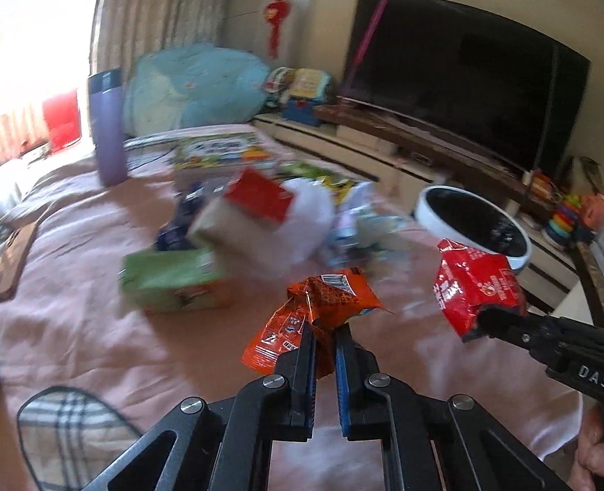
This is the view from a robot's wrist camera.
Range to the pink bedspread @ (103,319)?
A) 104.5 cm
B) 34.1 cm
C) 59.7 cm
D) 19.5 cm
D) 19.5 cm
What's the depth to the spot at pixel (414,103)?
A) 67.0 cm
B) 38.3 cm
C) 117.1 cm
C) 117.1 cm
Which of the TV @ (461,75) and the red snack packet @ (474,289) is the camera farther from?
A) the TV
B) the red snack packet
A) the TV
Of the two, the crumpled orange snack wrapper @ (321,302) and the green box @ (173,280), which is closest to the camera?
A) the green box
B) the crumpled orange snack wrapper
B) the crumpled orange snack wrapper
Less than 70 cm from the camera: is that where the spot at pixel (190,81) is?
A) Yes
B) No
B) No
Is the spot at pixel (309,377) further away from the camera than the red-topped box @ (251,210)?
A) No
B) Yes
A) No
